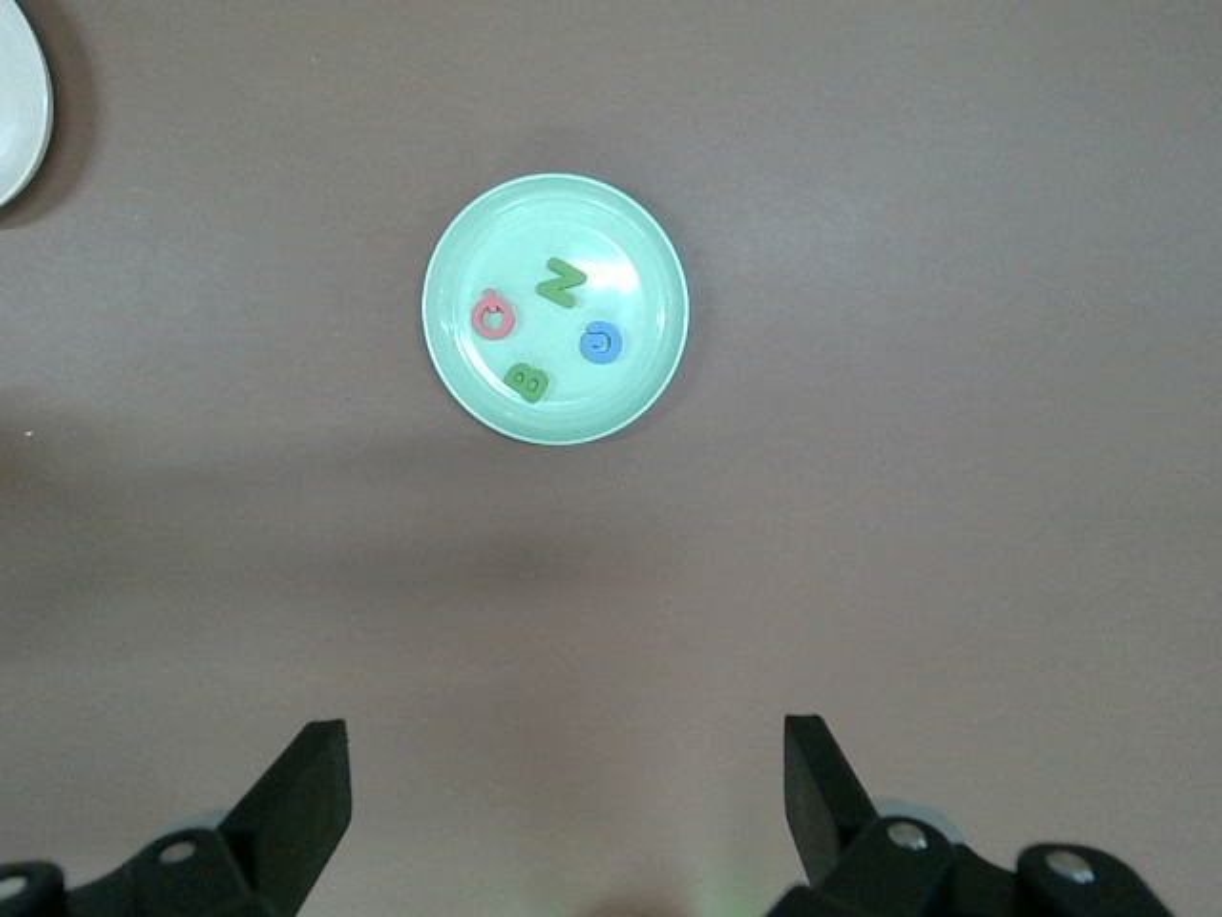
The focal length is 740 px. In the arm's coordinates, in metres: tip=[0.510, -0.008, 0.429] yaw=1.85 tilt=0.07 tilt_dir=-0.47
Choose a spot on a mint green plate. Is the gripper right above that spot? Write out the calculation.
Mint green plate: at (554, 281)
Spot straight below the gripper: (623, 444)
Error right in the picture ≈ -0.052 m
Error up in the picture ≈ 0.127 m
Picture right, in the arm's axes = (cos(yaw), sin(yaw)) = (cos(1.85), sin(1.85)) = (-0.276, 0.961)
Picture up, in the arm's axes = (-sin(yaw), cos(yaw)) = (-0.961, -0.276)
Move = error right * picture right + error up * picture up = -0.052 * (-0.276, 0.961) + 0.127 * (-0.961, -0.276) = (-0.108, -0.085) m
Goal = tip + move = (0.510, -0.008) + (-0.108, -0.085) = (0.402, -0.093) m
Length of the move = sqrt((-0.108)^2 + (-0.085)^2) = 0.137 m
Lined up (within 0.02 m)? 0.137 >= 0.02, so no
